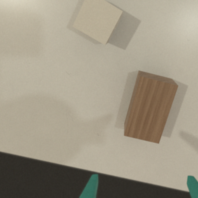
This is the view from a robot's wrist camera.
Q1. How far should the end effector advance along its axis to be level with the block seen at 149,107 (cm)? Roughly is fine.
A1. 10

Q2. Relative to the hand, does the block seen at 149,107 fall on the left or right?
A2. right

